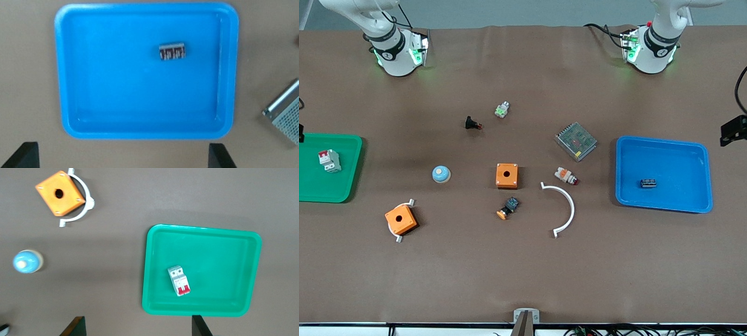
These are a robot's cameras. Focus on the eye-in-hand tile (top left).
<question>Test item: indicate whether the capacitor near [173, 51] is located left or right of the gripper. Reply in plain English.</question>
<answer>With respect to the fingers, the capacitor near [173, 51] is located on the right.</answer>
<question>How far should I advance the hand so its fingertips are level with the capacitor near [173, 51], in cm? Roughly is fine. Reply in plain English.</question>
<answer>Moving straight along its axis, the tool tip reaches the level of the capacitor near [173, 51] after 37 centimeters.</answer>
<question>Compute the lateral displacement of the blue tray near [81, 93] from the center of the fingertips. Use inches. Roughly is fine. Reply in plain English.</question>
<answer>To line the gripper up with the blue tray near [81, 93], it needs to move 4 inches to the left.</answer>
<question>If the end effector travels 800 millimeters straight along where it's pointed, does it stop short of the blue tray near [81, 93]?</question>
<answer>No</answer>
